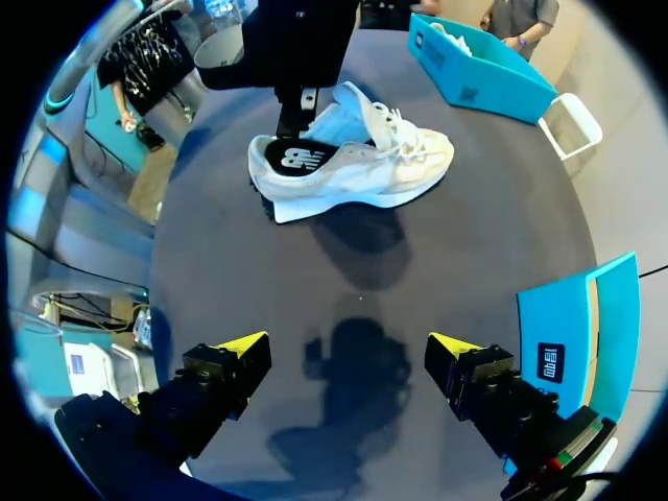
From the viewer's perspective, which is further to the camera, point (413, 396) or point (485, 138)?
point (485, 138)

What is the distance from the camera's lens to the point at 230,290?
0.938 feet

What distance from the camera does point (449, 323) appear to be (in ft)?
0.864

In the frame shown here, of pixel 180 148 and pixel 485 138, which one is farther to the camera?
pixel 180 148

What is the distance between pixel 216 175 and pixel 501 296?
526 mm

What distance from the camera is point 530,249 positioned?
0.920ft

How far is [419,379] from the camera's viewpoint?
247 mm

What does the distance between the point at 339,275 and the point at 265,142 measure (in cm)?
19.1

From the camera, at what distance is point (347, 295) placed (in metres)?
0.279

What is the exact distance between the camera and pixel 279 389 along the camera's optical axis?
9.83 inches

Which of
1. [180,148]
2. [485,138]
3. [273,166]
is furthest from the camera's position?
[180,148]

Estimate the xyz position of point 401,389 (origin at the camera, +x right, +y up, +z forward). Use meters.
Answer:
(0.069, -0.175, 0.245)

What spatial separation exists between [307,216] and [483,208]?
0.278m

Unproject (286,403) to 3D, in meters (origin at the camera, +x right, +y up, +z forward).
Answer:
(-0.086, -0.202, 0.245)

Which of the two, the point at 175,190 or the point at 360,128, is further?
the point at 175,190

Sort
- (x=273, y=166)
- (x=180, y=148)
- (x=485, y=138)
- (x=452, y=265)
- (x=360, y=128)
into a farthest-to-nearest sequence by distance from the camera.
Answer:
(x=180, y=148) > (x=485, y=138) > (x=452, y=265) > (x=360, y=128) > (x=273, y=166)

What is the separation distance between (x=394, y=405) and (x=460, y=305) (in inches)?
6.44

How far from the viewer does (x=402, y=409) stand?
0.237m

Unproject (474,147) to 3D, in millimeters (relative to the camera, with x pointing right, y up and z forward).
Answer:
(239, 208, 332)

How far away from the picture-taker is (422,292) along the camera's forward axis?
275 millimetres

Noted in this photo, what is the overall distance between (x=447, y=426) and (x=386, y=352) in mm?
160

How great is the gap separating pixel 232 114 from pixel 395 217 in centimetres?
45.1

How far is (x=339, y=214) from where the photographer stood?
12.06 inches
